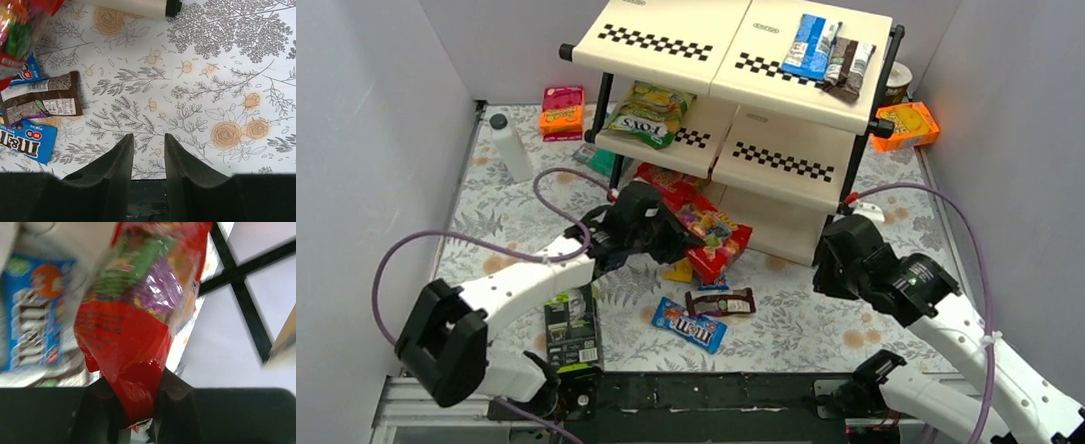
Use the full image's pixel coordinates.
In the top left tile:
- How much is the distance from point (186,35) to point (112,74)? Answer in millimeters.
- approx. 111 millimeters
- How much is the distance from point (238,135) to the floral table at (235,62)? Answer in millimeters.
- approx. 96 millimeters
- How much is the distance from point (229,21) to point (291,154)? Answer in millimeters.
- approx. 192 millimeters
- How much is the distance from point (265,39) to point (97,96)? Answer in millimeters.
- approx. 228 millimeters
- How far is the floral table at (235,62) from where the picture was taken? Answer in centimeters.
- approx. 25.6 centimeters
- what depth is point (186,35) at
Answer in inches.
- approx. 10.2 inches
